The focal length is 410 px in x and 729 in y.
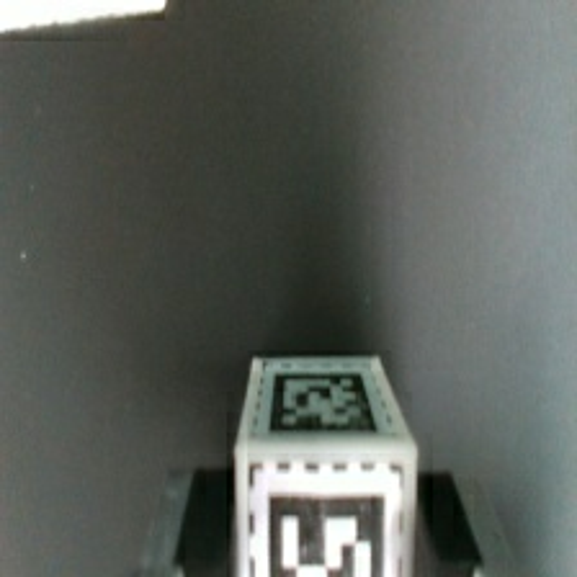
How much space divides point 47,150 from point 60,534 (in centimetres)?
5.4

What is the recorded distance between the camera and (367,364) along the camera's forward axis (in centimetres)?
9.6

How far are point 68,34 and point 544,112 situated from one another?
0.108 metres

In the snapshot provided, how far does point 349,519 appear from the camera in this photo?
6.7cm

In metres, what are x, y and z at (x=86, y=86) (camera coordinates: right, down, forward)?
(-0.047, -0.025, 0.092)

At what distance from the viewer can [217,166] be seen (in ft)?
0.308

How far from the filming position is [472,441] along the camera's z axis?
3.94 inches

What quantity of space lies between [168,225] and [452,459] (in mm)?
76

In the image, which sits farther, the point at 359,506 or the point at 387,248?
the point at 387,248

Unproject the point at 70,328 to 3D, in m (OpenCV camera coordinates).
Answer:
(-0.053, 0.006, 0.098)

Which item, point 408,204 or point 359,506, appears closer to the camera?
point 359,506

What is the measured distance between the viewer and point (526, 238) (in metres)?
0.095

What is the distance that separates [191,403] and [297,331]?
0.028m

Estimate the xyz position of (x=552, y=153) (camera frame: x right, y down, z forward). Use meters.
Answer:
(0.059, -0.017, 0.093)

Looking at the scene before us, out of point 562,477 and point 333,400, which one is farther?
point 562,477

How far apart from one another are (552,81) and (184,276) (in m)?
0.088

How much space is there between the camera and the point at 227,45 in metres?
0.091

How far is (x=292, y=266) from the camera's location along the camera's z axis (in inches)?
3.79

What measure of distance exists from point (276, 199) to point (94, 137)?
43 mm

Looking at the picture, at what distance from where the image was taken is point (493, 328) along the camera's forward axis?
9.7 centimetres

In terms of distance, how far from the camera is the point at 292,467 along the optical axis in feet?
0.217
